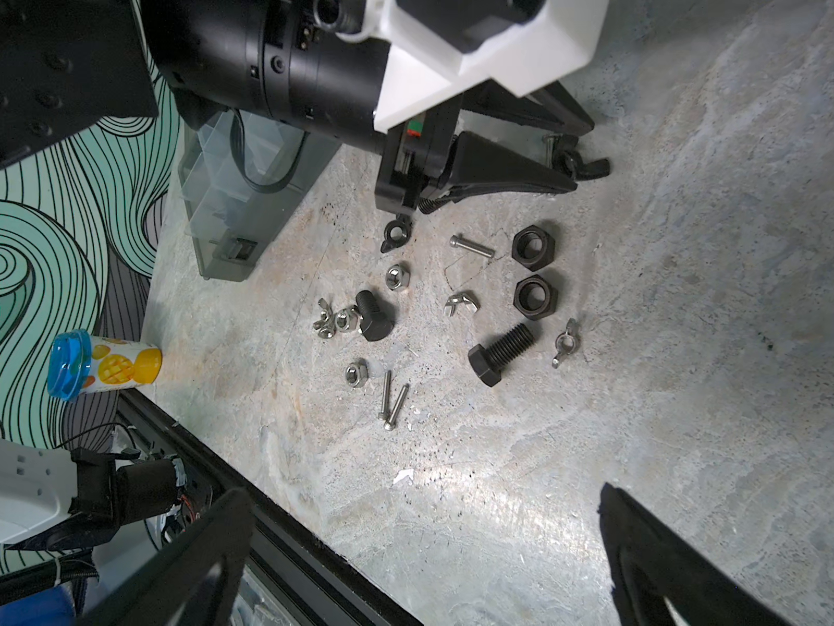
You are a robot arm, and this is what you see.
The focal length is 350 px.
Quick check: is the hand left or right of the silver nut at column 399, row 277 in the frame? -> right
are your jaws right of the black bolt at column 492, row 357? (yes/no) -> no
Assess: does a 70 millimeters forward motion of the gripper take the fingertips past the black bolt? (yes/no) -> no
Would the fingertips overshoot the silver nut if the gripper advanced 480 millimeters? (yes/no) -> yes
